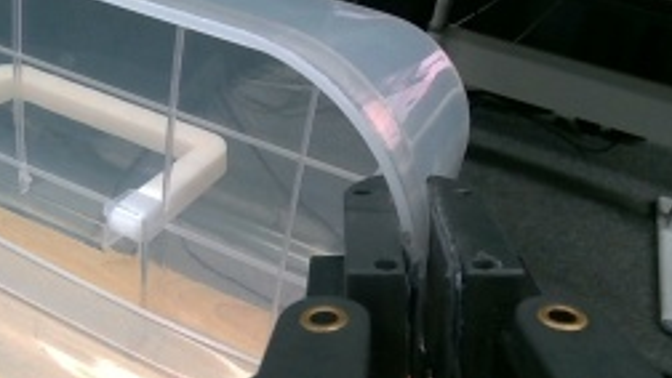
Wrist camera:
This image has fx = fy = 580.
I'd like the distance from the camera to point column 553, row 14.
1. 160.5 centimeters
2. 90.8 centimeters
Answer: 1
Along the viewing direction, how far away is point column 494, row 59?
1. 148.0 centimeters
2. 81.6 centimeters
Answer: 1
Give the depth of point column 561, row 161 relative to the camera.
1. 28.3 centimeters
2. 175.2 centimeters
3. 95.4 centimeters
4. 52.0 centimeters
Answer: 2
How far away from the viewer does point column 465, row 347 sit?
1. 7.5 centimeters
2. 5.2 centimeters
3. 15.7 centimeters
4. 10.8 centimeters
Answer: 1
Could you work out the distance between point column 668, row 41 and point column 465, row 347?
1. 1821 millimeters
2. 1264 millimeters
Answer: 1
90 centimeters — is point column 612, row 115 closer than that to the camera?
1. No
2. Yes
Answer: 1
